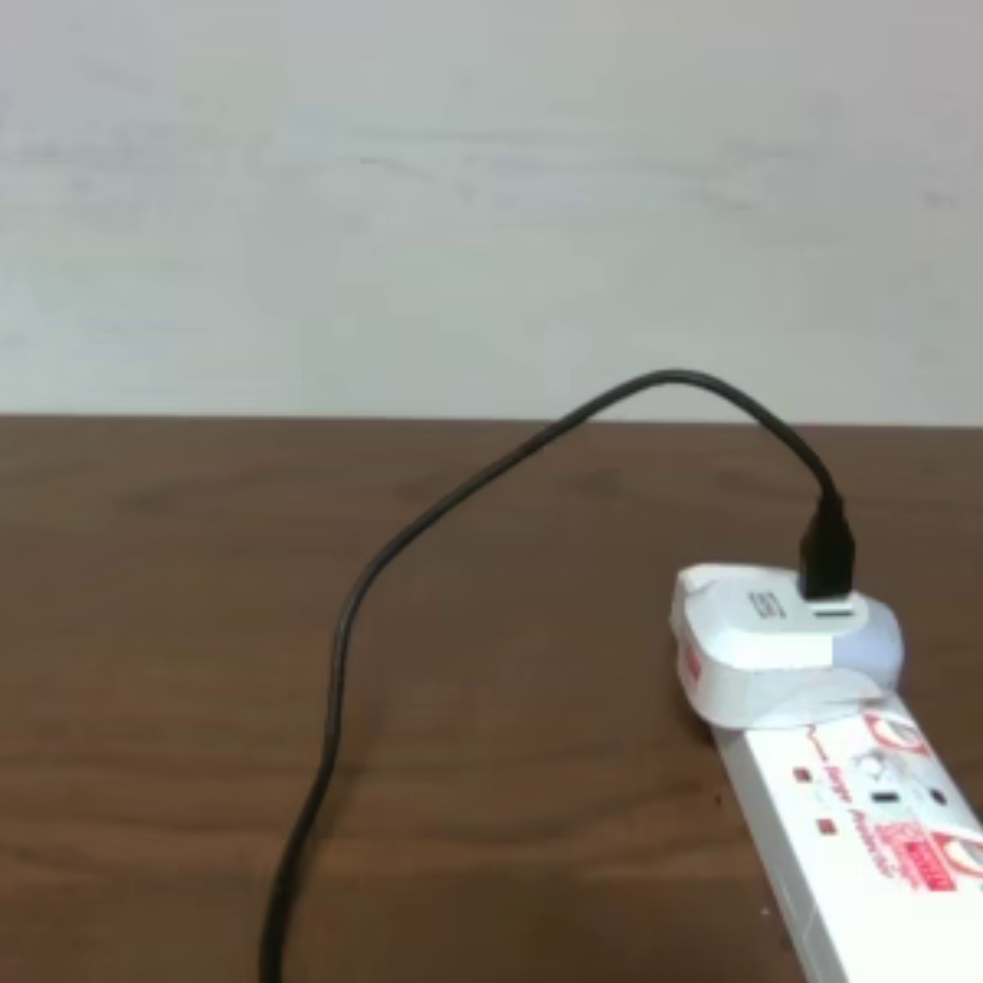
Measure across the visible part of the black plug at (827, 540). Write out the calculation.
True size ≈ 3.4 cm
Edges: (827, 493), (827, 597)
Size in pixels = 597 − 493 = 104 px
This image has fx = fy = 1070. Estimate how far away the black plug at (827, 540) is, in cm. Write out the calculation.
Depth = focal length × true size ÷ size in pixels = 1070 × 3.4 ÷ 104 = 35.0 cm
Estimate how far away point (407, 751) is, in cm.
36.8
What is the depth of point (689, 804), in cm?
35.0
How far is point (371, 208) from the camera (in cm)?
55.7
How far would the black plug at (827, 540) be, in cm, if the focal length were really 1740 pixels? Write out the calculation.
Depth = focal length × true size ÷ size in pixels = 1740 × 3.4 ÷ 104 = 56.9 cm
